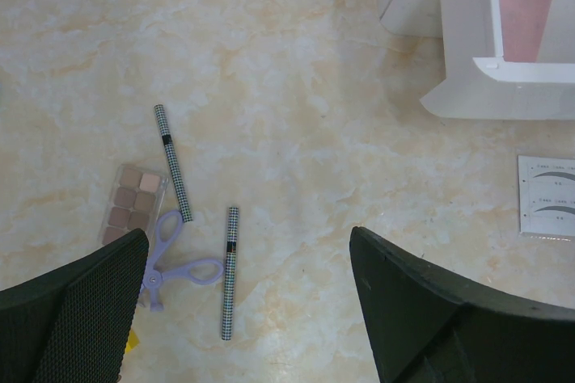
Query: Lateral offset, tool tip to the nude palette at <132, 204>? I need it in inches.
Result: 4.7 in left
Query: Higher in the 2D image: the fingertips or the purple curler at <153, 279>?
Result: the fingertips
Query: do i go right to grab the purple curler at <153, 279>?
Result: no
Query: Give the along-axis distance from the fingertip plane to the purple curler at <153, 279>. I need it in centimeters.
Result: 7.1 cm
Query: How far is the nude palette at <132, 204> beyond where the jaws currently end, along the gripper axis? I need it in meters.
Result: 0.139 m
